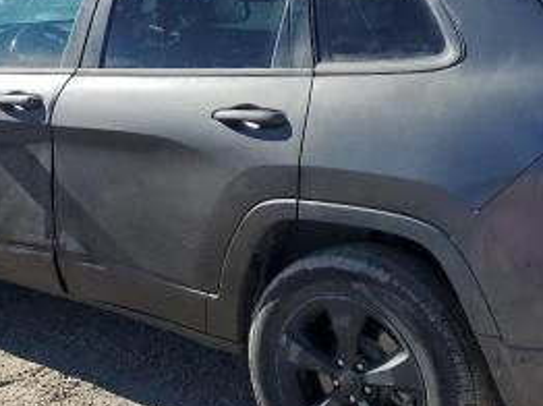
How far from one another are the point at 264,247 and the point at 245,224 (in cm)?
11

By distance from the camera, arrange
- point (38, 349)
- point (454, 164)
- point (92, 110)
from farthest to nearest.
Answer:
point (38, 349)
point (92, 110)
point (454, 164)

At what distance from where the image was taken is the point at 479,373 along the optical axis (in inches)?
118

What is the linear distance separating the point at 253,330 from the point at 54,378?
1.20m

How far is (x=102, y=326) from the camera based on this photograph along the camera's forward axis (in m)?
4.69

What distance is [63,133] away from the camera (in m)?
3.78

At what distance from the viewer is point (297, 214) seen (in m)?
3.17

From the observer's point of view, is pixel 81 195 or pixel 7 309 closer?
pixel 81 195

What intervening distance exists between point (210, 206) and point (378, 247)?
23.3 inches

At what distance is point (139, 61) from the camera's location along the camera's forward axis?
369cm

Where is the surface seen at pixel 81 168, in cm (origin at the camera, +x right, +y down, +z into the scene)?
(-67, -12, 375)

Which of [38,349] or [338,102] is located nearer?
[338,102]

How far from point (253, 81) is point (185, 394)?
4.50ft

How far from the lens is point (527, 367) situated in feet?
9.48

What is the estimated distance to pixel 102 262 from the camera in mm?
3787

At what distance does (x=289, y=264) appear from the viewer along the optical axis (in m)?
3.45

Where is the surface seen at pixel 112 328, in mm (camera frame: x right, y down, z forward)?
(-698, 551, 4665)

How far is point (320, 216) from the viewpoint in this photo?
3127 mm

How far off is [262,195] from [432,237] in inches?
23.0

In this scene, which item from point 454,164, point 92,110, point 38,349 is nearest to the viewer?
point 454,164

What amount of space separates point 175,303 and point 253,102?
79 cm

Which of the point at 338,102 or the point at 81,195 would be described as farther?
the point at 81,195

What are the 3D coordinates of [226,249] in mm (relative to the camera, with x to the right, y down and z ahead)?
(-143, 149, 3397)
